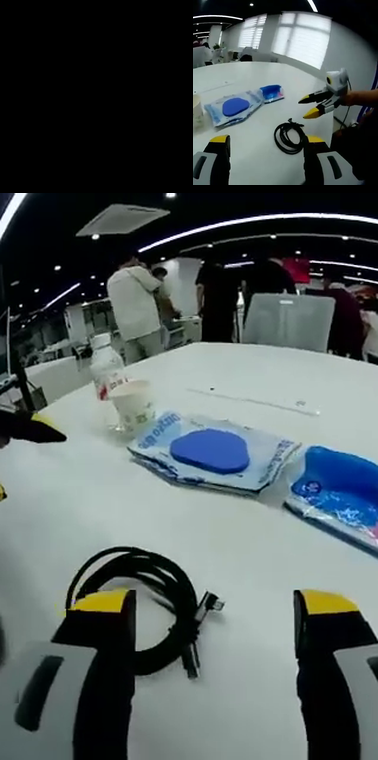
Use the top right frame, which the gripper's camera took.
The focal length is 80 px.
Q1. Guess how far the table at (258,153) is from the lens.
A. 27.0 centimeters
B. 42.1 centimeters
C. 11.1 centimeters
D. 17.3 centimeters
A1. D

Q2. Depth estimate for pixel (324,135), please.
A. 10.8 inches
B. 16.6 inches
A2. A

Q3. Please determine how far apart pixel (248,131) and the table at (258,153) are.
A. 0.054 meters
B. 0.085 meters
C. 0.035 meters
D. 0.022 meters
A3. B

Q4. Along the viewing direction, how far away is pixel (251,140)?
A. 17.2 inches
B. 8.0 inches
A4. B

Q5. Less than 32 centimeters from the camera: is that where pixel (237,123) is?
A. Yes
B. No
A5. A

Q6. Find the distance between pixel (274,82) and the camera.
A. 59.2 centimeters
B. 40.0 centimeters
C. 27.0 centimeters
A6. A

